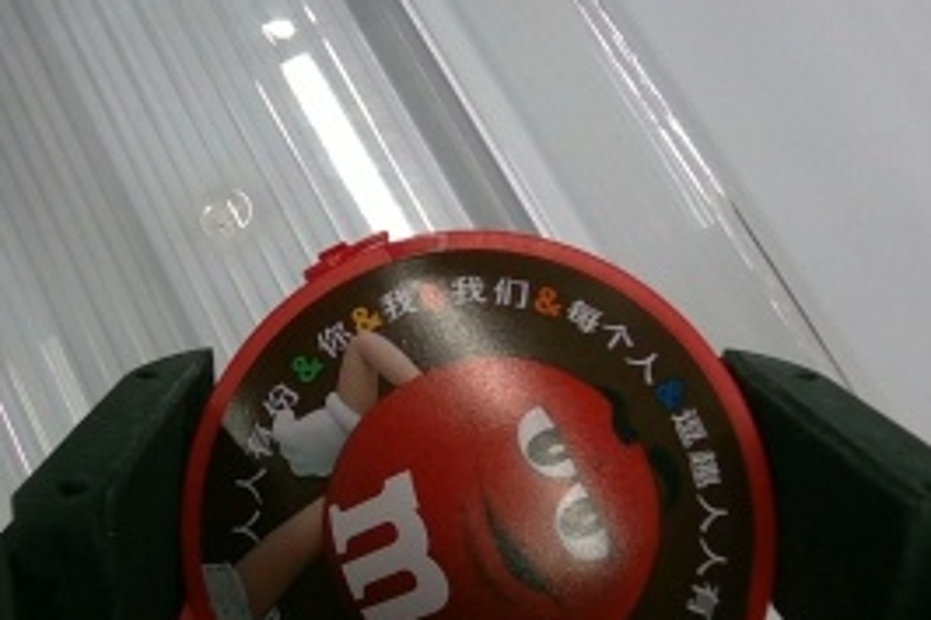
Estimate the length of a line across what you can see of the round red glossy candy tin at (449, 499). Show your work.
Real size ≈ 6.1 cm
Edge pixels: (187, 499), (768, 499)
Apparent size = 768 - 187 = 581 px
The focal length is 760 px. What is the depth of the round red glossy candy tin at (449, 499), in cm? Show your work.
Distance from the camera = focal length * real size / apparent size = 760 * 6.1 / 581 = 8.0 cm
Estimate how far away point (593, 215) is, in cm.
21.0
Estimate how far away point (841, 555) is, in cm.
7.3
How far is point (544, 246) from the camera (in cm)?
8.1
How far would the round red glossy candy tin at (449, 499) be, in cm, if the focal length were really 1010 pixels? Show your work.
Distance from the camera = focal length * real size / apparent size = 1010 * 6.1 / 581 = 10.6 cm
